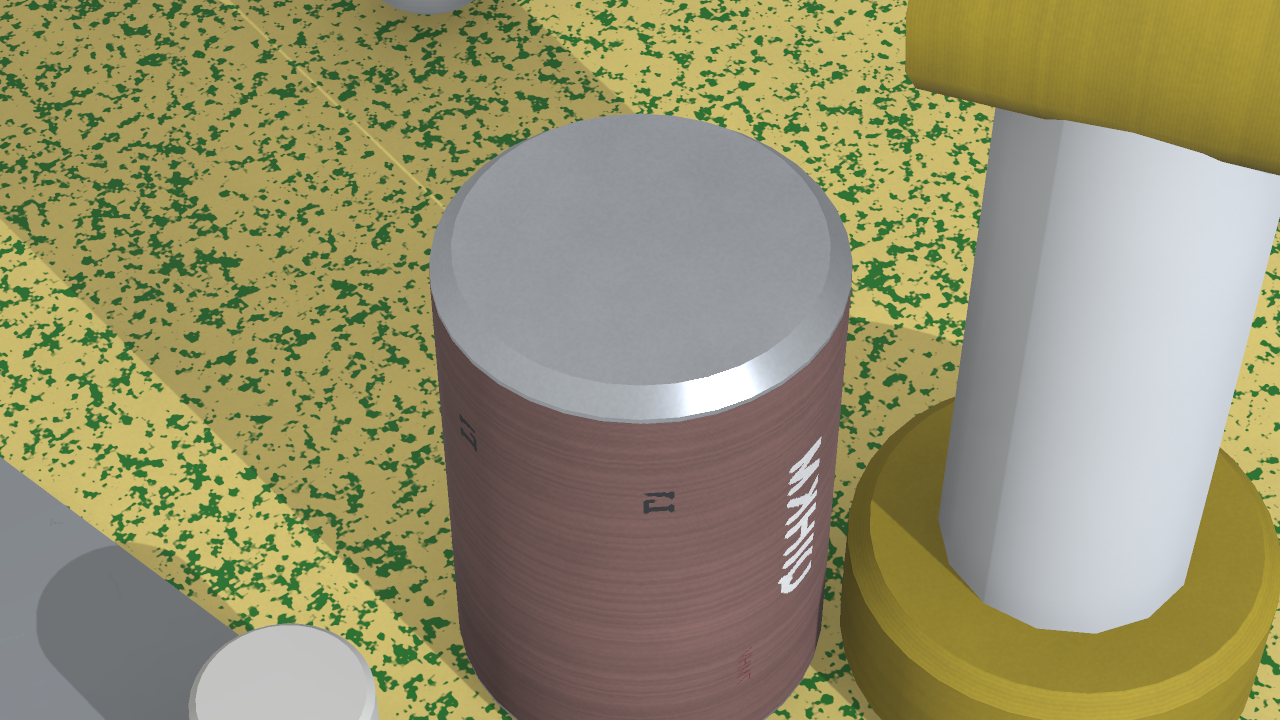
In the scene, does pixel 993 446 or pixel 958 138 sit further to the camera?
pixel 958 138

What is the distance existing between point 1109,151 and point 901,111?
238mm

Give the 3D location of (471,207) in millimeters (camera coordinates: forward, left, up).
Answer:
(457, 30, 27)

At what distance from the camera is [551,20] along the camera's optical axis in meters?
0.657

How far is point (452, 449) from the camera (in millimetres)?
470

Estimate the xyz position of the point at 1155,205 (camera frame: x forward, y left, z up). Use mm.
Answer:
(404, -80, 24)

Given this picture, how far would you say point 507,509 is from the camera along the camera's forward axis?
46.0 centimetres

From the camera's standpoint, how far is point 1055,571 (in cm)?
47.5

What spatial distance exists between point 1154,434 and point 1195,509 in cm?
3.5

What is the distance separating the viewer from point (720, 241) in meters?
0.451

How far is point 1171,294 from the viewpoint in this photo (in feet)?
1.372

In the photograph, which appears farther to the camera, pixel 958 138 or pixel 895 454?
pixel 958 138

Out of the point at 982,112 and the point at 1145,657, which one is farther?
the point at 982,112

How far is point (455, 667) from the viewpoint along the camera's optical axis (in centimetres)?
52.5

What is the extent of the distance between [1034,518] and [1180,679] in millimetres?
45

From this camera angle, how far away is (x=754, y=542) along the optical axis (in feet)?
1.521

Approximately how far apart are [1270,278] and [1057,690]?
6.23 inches

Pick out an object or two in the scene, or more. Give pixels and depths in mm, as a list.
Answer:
- can [640, 418]: 429 mm
